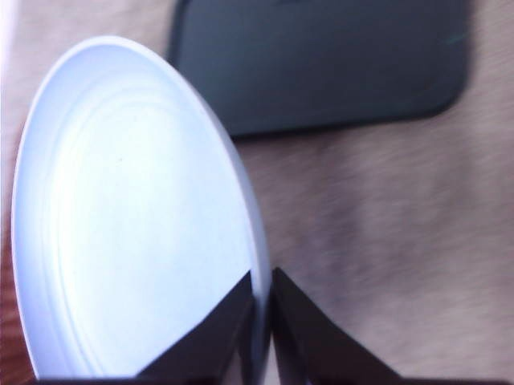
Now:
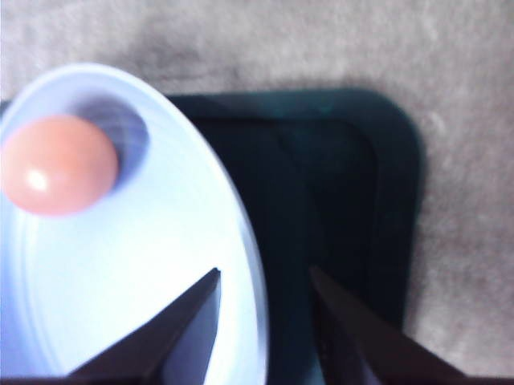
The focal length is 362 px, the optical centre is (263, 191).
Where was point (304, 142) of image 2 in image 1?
out of view
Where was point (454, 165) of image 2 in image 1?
out of view
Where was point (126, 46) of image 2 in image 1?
out of view
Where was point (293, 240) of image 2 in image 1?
out of view
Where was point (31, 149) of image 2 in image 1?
out of view
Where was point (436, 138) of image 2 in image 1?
out of view
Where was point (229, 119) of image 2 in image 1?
out of view
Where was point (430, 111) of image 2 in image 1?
out of view
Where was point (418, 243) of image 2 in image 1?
out of view
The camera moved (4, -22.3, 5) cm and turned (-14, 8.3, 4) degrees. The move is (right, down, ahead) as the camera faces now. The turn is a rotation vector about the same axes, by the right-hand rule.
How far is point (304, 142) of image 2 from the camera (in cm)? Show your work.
In image 1: out of view, so can't triangulate
Estimated depth ≈ 12.7 cm
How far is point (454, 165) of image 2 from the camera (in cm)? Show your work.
In image 1: out of view, so can't triangulate
Estimated depth ≈ 10.8 cm
